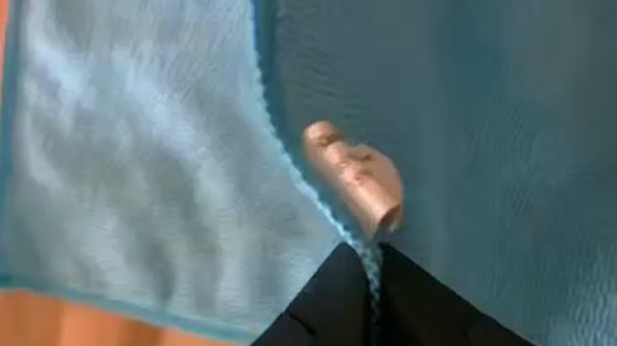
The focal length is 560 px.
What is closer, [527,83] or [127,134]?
[527,83]

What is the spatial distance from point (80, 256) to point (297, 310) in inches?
5.92

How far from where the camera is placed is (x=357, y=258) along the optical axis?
0.10 m

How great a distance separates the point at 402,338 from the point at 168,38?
0.14 meters

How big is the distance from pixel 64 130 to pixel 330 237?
105mm

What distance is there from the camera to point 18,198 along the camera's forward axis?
21.1cm

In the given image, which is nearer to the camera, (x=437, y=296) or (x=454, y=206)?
(x=437, y=296)

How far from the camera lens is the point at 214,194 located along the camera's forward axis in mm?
183

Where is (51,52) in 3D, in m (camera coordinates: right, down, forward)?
(-0.092, -0.043, 0.203)

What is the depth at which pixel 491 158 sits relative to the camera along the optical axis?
0.489 ft

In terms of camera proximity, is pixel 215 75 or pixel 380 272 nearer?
pixel 380 272

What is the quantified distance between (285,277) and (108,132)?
80mm

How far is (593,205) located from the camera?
0.14 m

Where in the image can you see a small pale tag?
[354,180]

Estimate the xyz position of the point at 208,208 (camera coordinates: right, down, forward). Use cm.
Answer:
(-3.2, 1.2, 18.4)

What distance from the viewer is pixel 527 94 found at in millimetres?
145

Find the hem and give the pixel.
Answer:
(344, 230)

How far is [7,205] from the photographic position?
0.21 meters

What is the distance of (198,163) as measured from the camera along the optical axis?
184 millimetres
